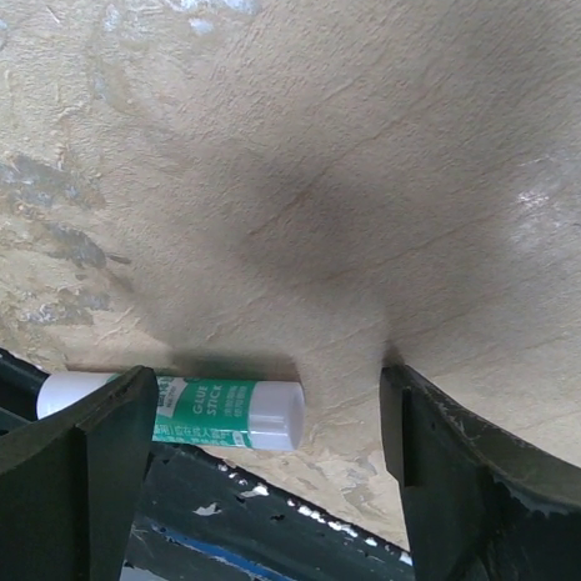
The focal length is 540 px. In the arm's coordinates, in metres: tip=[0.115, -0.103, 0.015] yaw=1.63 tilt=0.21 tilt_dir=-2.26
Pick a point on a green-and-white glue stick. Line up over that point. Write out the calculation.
Green-and-white glue stick: at (234, 412)
Going straight down, the gripper lands at: (280, 356)
Error right in the image ≈ -0.011 m
Error up in the image ≈ -0.009 m
Image right, in the arm's axes = (cos(yaw), sin(yaw)) = (cos(1.63), sin(1.63)) = (-0.059, 0.998)
Image up, in the arm's axes = (-sin(yaw), cos(yaw)) = (-0.998, -0.059)
Move = error right × image right + error up × image up = -0.011 × (-0.059, 0.998) + (-0.009) × (-0.998, -0.059) = (0.010, -0.010) m
Target = tip + move = (0.115, -0.103) + (0.010, -0.010) = (0.125, -0.113) m
Distance to move = √(0.010² + (-0.010)²) = 0.014 m
Lined up before moving (within 0.02 m)? 0.014 < 0.02, so yes
